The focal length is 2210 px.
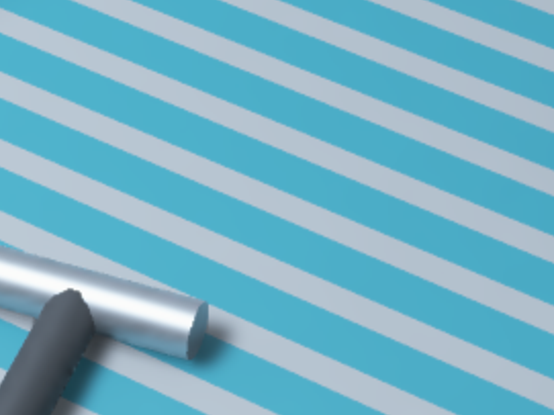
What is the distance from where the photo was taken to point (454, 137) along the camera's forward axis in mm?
1065

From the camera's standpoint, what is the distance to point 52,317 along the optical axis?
0.959m

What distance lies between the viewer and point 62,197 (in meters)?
1.041

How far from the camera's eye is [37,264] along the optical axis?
978 millimetres
